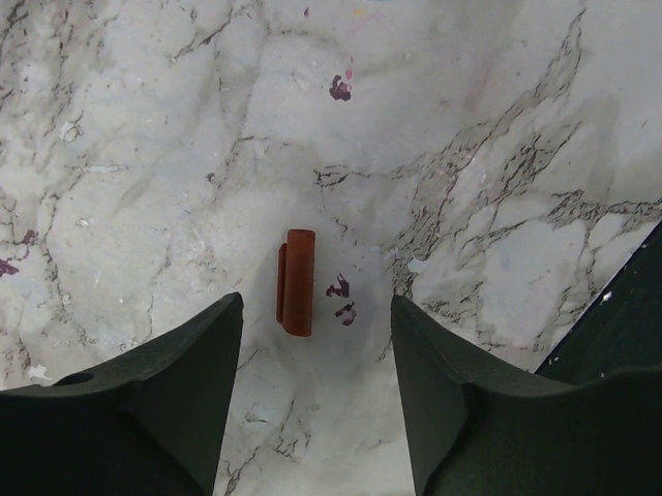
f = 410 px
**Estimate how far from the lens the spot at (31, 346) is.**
16.8 centimeters, roughly.

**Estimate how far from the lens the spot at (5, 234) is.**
16.0 centimeters, roughly.

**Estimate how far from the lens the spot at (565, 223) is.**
16.7 centimeters, roughly.

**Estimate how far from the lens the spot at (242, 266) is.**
16.5 centimeters, roughly.

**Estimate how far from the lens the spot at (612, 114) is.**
16.0 centimeters, roughly.

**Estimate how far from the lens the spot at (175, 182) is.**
15.9 centimeters, roughly.

